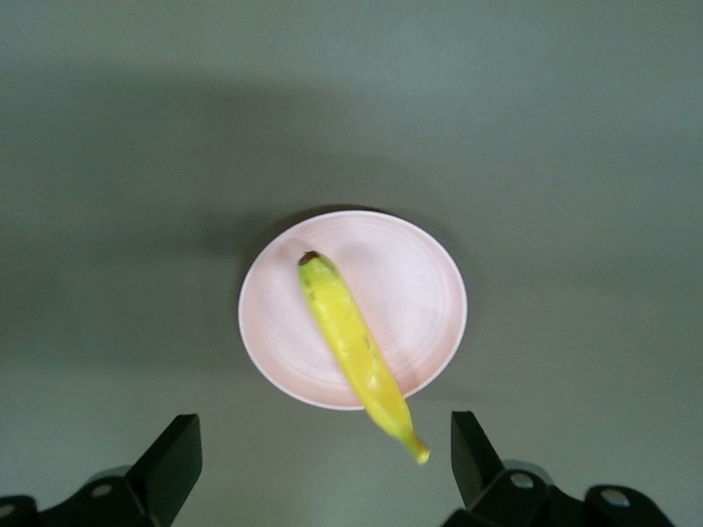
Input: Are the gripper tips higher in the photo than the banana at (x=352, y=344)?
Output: No.
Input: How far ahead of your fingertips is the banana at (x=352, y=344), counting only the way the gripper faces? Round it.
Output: About 0.19 meters.
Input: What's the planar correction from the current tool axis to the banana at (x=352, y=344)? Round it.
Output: It's 0.01 meters to the right and 0.03 meters down.
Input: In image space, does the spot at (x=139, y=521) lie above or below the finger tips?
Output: The spot at (x=139, y=521) appears below the finger tips in the image.
